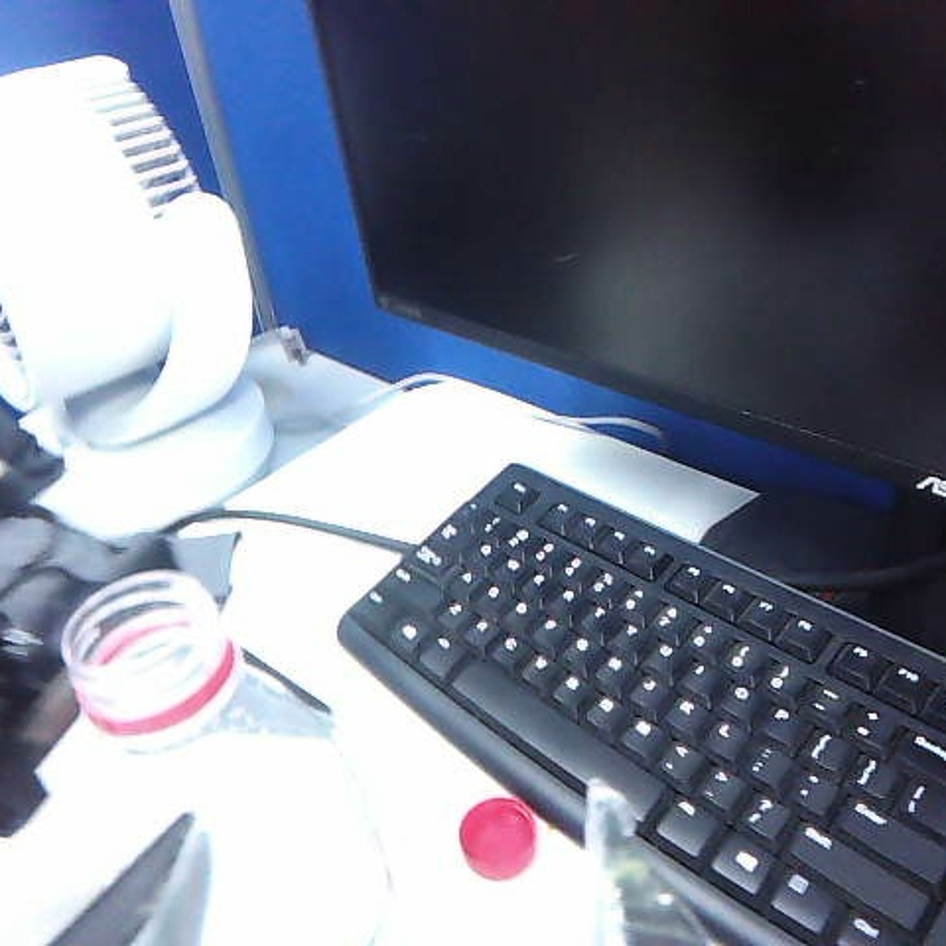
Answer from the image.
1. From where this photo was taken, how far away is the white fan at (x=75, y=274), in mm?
~531 mm.
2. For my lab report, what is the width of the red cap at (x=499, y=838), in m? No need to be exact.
~0.03 m.
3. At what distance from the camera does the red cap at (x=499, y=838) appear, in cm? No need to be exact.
~37 cm.
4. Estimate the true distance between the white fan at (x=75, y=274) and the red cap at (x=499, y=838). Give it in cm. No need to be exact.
~40 cm.
